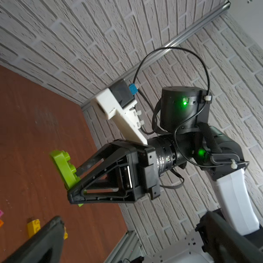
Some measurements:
Horizontally, the brick near (63, 168) is offset from the gripper to the left.
The gripper's remaining advance to be level with the brick near (63, 168) is 7.1 cm.
